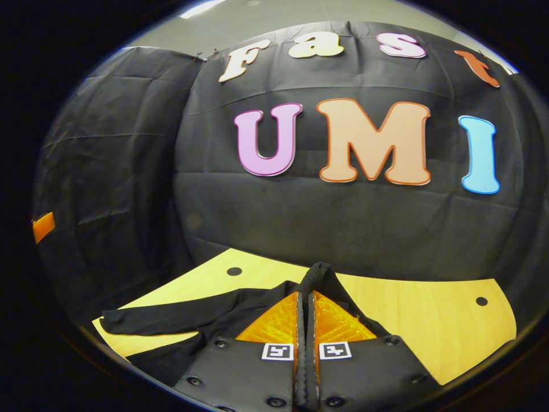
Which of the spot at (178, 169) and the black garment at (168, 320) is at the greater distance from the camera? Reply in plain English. The spot at (178, 169) is further.
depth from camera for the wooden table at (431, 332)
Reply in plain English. 7.8in from the camera.
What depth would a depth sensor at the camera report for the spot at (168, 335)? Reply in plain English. 10.3in, roughly.
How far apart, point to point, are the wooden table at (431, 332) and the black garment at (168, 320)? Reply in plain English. Close to 23.6in.
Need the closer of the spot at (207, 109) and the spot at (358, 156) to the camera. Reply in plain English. The nearer one is the spot at (358, 156).
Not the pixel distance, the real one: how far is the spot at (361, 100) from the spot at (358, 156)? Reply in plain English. My estimate is 8.5in.
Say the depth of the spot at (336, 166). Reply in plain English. I'd estimate 21.8in.
